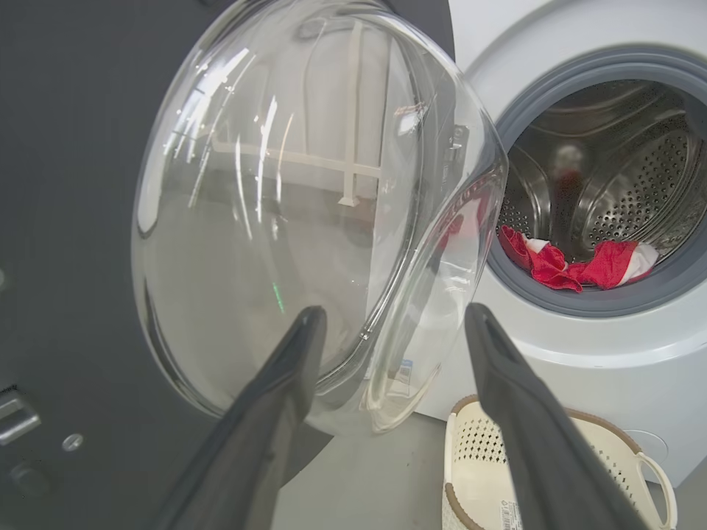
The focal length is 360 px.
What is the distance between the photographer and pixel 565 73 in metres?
0.396

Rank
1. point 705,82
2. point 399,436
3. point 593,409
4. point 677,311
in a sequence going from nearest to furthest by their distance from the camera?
point 705,82
point 677,311
point 593,409
point 399,436

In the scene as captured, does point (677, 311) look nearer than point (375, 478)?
Yes

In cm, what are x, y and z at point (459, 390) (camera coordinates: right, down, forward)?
(19.1, 22.7, 61.4)

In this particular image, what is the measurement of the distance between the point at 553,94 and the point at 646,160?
0.442 meters

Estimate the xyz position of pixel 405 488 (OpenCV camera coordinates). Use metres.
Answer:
(0.086, 0.375, 0.569)

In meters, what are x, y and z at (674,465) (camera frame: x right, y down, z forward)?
(0.544, 0.341, 0.514)

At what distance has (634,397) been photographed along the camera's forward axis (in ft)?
1.623

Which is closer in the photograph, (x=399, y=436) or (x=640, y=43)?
(x=640, y=43)

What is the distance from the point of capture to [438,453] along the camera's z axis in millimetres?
620

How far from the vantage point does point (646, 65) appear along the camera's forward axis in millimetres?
361

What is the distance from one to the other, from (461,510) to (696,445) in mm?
432

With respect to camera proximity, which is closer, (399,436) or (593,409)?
(593,409)

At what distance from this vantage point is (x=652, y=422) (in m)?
0.500

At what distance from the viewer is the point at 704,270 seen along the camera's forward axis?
41.0cm

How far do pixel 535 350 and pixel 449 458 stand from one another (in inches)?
8.72

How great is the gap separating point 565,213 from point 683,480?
562 millimetres

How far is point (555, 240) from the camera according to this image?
79.7 cm

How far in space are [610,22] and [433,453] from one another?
2.226ft

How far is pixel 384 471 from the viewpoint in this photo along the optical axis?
593mm

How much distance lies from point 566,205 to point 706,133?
0.387 m

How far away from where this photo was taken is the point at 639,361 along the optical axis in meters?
0.474

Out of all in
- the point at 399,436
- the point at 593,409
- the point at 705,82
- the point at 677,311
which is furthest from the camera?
the point at 399,436
